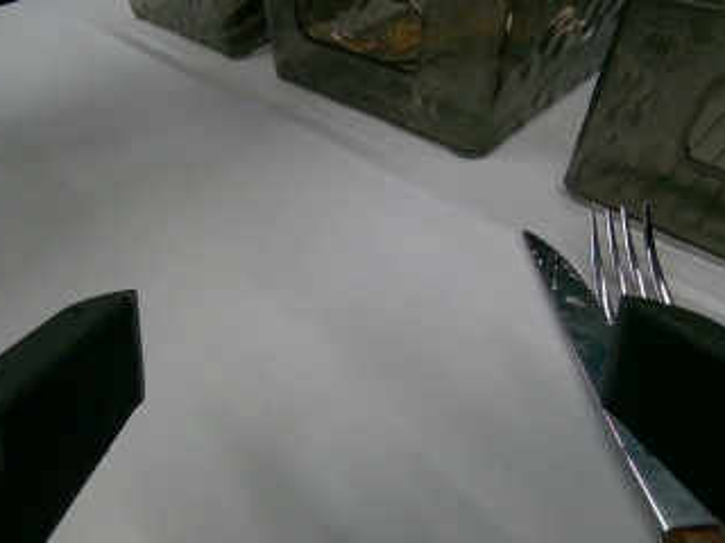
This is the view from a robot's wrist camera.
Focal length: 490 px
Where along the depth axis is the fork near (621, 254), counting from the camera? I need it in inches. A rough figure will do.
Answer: Approximately 7 in.
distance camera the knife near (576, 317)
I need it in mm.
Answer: Approximately 167 mm.
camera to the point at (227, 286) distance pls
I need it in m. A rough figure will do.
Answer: About 0.18 m from the camera.
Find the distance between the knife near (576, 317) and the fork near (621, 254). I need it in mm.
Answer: They're about 39 mm apart.
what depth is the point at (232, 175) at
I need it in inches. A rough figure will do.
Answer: 9 in, roughly.
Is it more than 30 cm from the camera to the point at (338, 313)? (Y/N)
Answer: N
